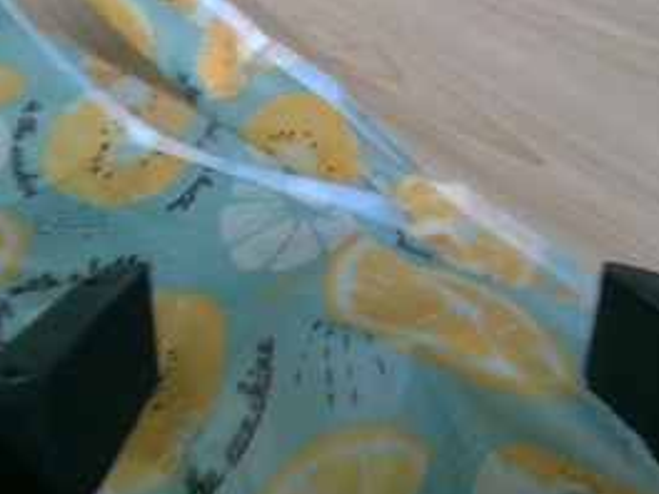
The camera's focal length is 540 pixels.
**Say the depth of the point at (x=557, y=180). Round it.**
Maybe 22 cm.

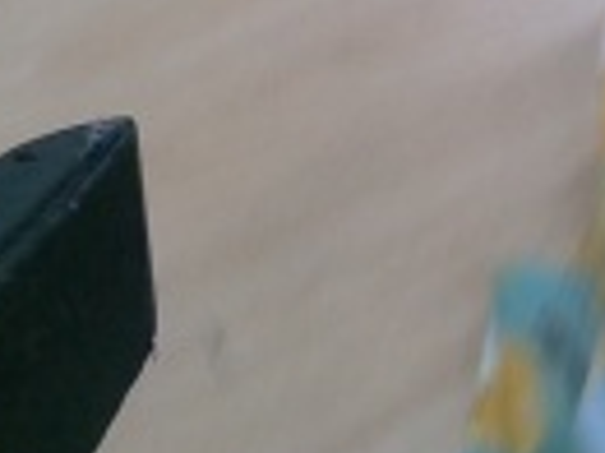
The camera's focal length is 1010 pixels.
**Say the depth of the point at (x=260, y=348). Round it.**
Maybe 25 cm.

